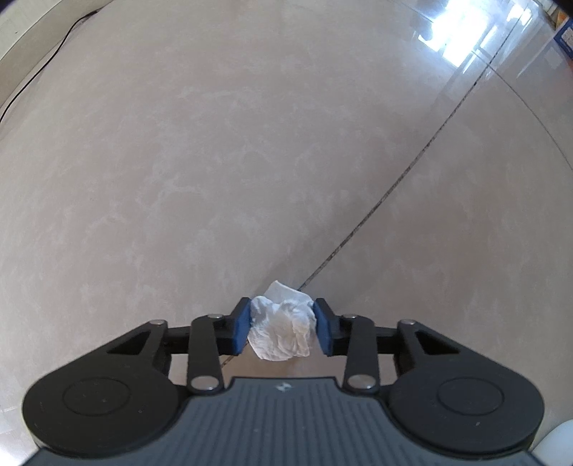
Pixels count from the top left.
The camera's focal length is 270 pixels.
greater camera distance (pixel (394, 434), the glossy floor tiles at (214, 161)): The glossy floor tiles at (214, 161).
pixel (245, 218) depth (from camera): 18 cm.
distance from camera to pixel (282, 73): 21 cm.
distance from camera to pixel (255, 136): 19 cm.
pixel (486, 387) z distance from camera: 5 cm.
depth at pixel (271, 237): 18 cm.
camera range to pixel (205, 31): 22 cm.
